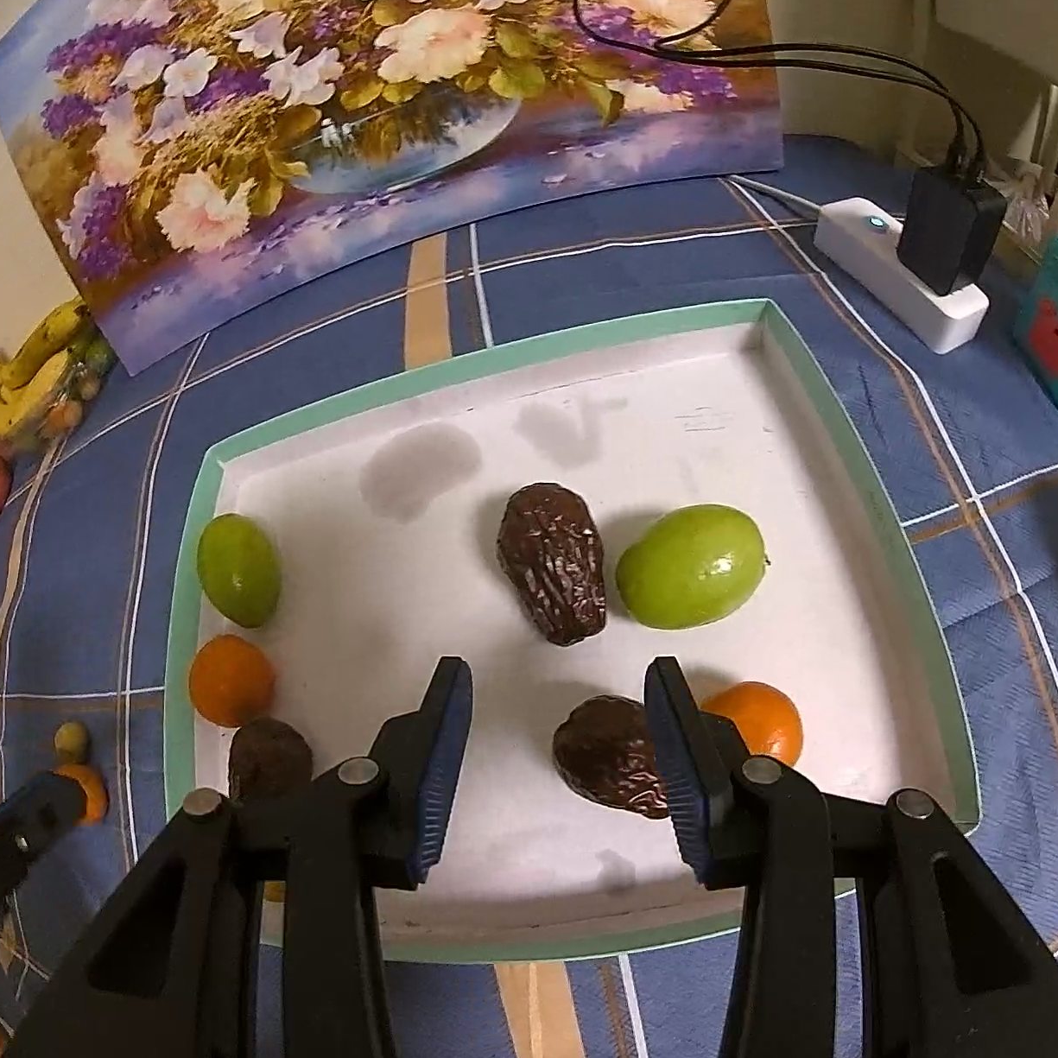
When passing the brown wrinkled fruit @ (548,540) over to the orange @ (764,716), does the object travel rightward in the photo? Answer: yes
Pushing it toward the image centre, which direction does the orange @ (764,716) go: right or left? Answer: left
Sorting the image centre and the green fruit @ (697,563) by x ascending, which comes first, the object or the centre? Answer: the centre
